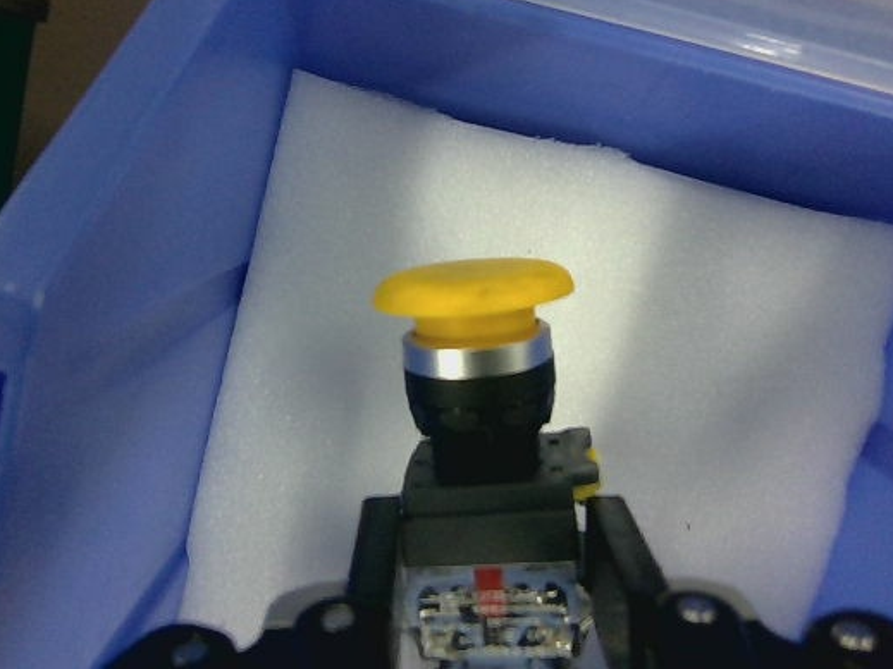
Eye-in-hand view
In 3D, how far are the fingertips from the yellow-capped button seen at 470,303? [cm]
5.0 cm
